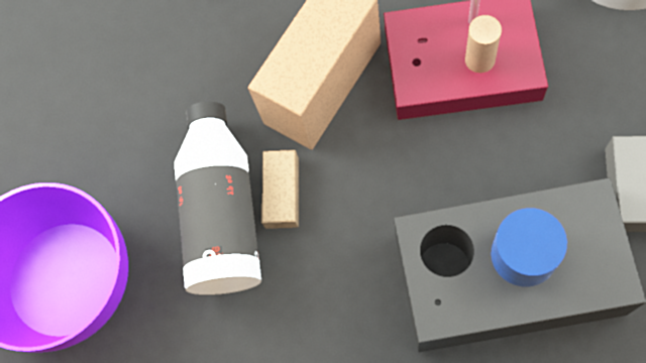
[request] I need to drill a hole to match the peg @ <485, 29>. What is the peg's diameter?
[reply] approximately 2.2 centimetres
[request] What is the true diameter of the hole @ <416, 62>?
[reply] approximately 0.7 centimetres
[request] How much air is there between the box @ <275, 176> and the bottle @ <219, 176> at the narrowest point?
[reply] approximately 0.6 centimetres
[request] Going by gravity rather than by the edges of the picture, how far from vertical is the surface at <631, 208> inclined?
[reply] approximately 90 deg
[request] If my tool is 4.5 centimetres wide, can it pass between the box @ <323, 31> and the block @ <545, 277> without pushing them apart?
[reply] yes
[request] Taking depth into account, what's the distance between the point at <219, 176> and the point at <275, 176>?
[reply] approximately 4.9 centimetres
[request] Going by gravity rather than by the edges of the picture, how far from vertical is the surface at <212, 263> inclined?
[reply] approximately 88 deg
